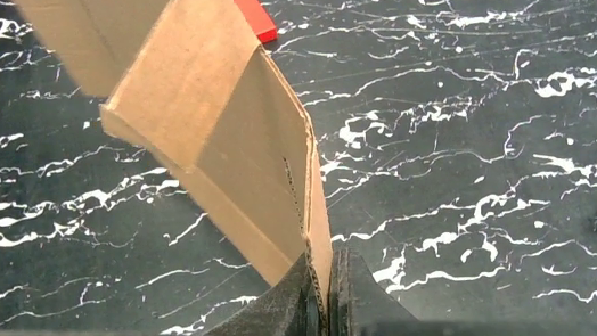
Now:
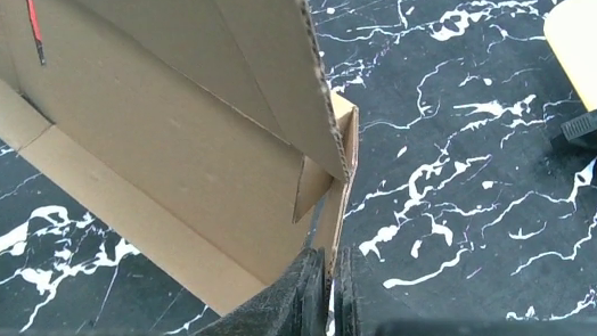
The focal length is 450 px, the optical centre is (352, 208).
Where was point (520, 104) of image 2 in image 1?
[591, 167]
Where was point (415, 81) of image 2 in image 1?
[508, 125]
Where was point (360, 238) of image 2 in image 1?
[427, 235]
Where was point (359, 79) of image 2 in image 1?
[464, 112]
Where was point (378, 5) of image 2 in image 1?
[499, 53]
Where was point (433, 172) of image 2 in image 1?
[498, 202]
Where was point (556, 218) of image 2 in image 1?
[586, 267]
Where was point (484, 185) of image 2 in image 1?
[536, 224]
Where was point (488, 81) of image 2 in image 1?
[570, 141]
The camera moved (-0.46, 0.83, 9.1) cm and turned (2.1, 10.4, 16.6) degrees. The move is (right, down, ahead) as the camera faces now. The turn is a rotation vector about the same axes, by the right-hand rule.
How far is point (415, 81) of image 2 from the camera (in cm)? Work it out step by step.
Same point in image 1: (508, 125)
Lens distortion: small
With the camera's turn undone = (508, 125) rotated by (-2.1, -10.4, -16.6) degrees = (395, 117)
Shift in y = 117 - 81 = 36 px
Pixels from centre = 117 - 208 = -91 px
Depth = (focal length × move down - pixels from centre × move ahead) / shift = (450 × 0.83 - (-91) × 9.1) / 36 = (373.5 - (-828.1)) / 36 = 1201.6 / 36 = 33.4 cm
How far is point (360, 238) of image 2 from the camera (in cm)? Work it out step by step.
Same point in image 1: (427, 235)
Lens distortion: small
With the camera's turn undone = (427, 235) rotated by (-2.1, -10.4, -16.6) degrees = (353, 240)
Shift in x = 353 - 360 = -7 px, too small to triangulate
Estimated depth ≈ 26.6 cm
